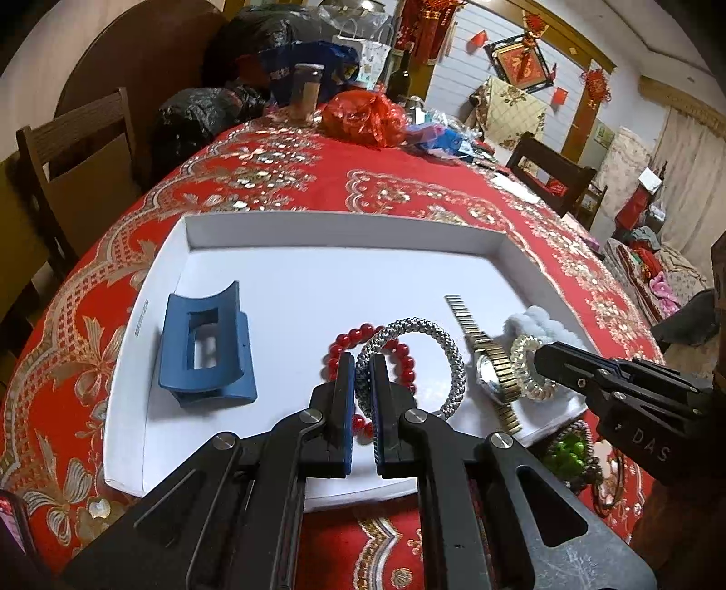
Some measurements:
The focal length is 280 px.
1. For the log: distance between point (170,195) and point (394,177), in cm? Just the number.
34.7
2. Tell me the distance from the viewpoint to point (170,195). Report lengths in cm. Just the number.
28.6
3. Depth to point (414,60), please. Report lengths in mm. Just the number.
1859
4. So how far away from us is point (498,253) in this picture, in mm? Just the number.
302
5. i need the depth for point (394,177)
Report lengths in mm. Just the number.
439
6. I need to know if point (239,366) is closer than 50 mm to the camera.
No.
